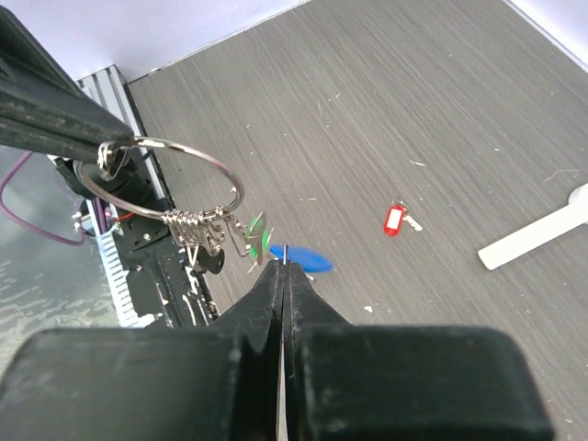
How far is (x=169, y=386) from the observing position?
0.03 meters

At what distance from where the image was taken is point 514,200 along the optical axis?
1.716 ft

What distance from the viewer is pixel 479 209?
0.53 metres

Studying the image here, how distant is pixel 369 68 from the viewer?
25.46 inches

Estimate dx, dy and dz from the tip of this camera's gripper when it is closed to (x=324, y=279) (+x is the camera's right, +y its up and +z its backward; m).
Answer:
(0.053, -0.061, -0.365)

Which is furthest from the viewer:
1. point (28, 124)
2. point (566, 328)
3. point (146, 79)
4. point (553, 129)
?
point (146, 79)

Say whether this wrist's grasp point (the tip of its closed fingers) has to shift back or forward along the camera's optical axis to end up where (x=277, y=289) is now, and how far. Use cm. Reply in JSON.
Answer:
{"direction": "back", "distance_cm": 4.2}

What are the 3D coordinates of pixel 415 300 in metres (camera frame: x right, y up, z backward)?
(0.172, -0.104, -0.489)

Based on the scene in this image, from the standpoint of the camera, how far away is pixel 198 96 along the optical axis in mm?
672

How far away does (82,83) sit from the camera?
724 millimetres

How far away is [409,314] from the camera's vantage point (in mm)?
483

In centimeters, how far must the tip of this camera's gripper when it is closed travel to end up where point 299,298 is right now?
5.0

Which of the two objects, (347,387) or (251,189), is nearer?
(347,387)

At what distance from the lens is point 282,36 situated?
704mm

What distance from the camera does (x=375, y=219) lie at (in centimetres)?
54.0

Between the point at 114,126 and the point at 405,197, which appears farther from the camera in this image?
the point at 405,197

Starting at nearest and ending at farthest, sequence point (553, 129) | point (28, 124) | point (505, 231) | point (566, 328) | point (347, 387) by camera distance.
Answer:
point (347, 387), point (28, 124), point (566, 328), point (505, 231), point (553, 129)

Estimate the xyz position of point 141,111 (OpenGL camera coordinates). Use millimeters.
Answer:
(-280, 214, -678)

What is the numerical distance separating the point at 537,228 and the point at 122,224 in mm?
612

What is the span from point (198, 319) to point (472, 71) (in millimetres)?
608

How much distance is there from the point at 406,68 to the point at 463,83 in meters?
0.10

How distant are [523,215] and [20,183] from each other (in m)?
0.84

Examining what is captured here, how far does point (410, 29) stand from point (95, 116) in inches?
27.37

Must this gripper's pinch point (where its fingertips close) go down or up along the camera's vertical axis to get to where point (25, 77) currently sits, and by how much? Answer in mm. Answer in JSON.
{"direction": "up", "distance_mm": 71}

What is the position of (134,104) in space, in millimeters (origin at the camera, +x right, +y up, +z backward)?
(-298, 232, -690)

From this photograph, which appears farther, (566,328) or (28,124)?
(566,328)

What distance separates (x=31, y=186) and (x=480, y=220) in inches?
29.68
